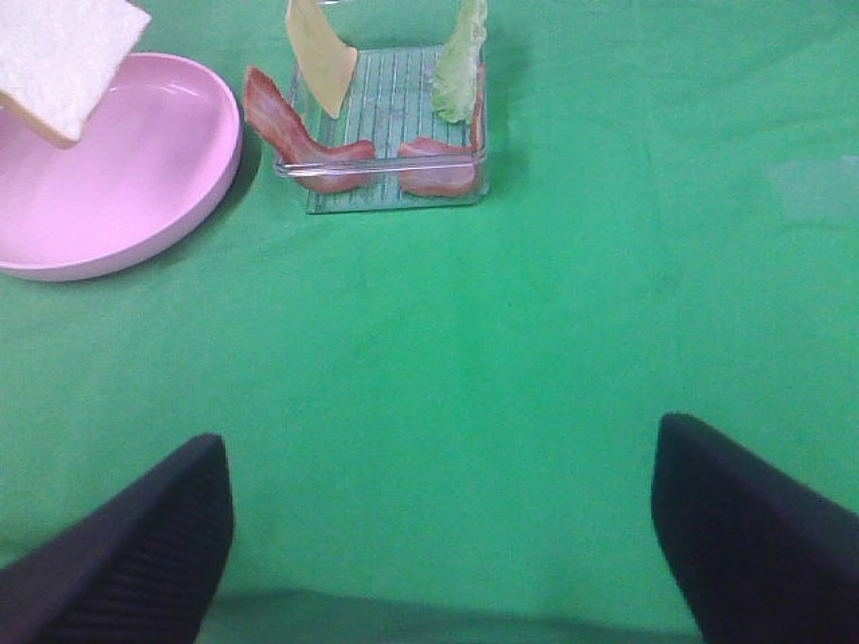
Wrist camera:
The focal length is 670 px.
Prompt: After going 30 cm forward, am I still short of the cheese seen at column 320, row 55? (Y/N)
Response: Y

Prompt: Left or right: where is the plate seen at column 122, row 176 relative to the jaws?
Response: left

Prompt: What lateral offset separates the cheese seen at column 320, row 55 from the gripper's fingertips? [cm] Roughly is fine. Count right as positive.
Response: -7

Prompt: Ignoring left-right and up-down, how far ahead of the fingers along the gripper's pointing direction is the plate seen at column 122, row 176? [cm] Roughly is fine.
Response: 38

